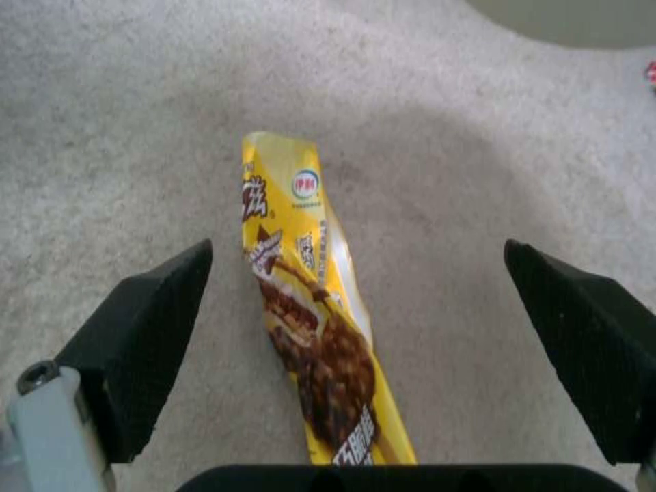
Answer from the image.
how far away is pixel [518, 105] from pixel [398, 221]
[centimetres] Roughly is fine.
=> About 20 centimetres apart.
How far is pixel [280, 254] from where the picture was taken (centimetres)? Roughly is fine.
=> 21 centimetres or so.
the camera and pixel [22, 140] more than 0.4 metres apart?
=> no
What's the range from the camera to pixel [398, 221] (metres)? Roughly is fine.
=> It's 0.30 metres away.
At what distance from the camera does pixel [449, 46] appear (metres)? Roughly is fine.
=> It's about 0.40 metres away.
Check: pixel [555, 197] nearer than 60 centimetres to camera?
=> yes
